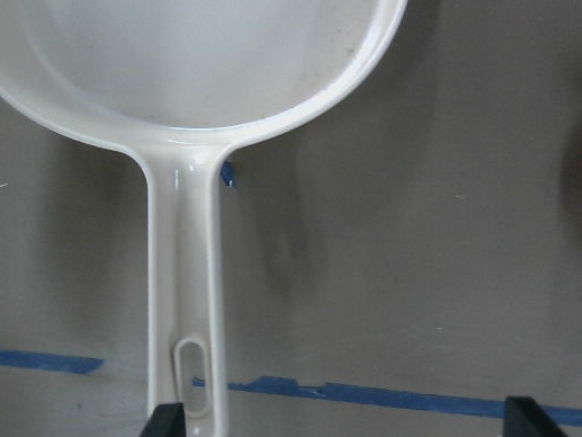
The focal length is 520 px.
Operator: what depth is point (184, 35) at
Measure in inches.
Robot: That's 10.5 inches.
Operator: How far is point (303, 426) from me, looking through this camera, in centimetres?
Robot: Point (303, 426) sits about 27.8 centimetres away.
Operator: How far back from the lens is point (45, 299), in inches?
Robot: Its depth is about 11.2 inches.
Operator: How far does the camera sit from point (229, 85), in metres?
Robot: It's roughly 0.268 metres from the lens.
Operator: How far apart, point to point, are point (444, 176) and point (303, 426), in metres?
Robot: About 0.151 metres, straight-line.
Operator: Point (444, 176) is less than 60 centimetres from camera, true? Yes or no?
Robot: yes
